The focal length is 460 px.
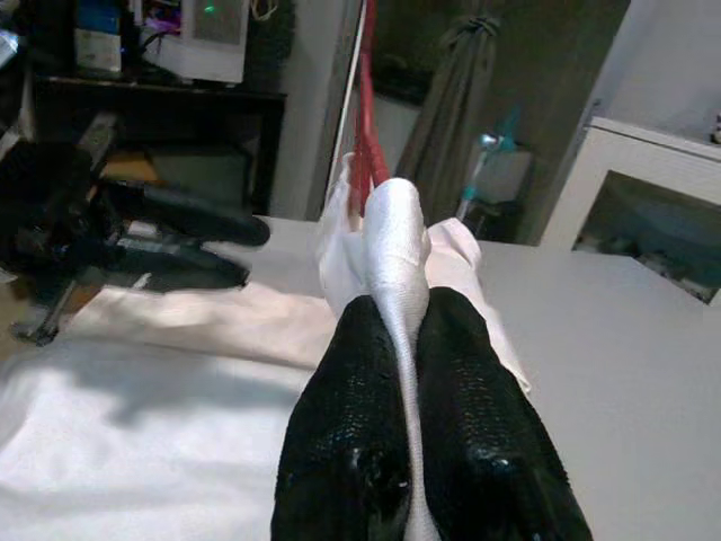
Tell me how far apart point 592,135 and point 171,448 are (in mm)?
890

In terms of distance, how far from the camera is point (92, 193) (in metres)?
0.192

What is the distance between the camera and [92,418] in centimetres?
22.6

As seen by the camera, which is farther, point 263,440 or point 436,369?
point 263,440

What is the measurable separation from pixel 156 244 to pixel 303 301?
0.176 meters

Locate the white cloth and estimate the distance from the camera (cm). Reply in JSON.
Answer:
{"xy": [397, 241], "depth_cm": 8.8}

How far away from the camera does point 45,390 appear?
0.238 meters

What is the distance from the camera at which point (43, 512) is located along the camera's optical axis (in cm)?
18.5

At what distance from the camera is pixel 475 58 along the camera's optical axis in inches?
46.88

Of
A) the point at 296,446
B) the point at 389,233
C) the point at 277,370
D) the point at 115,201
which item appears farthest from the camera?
the point at 277,370

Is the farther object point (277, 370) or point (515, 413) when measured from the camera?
point (277, 370)

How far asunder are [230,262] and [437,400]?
14.7cm

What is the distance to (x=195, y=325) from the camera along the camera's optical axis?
29.9 centimetres

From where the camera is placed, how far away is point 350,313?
77mm

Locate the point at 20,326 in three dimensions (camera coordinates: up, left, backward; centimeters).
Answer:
(-2.4, 13.2, -17.4)

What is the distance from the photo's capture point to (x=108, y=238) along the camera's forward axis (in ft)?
0.620

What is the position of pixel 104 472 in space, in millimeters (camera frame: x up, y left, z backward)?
(-94, 117, -204)

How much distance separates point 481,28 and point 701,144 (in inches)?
24.55
